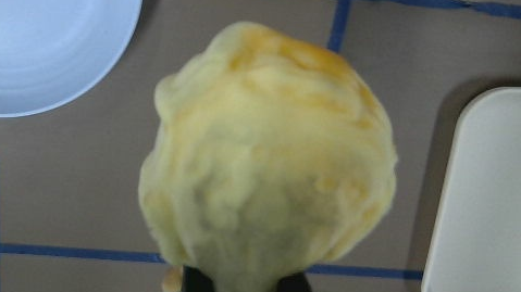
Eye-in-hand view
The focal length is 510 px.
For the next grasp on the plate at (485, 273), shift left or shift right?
right
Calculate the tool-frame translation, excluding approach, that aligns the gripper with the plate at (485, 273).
24.2cm to the right, then 13.8cm down
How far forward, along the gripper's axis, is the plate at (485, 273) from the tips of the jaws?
28.0cm
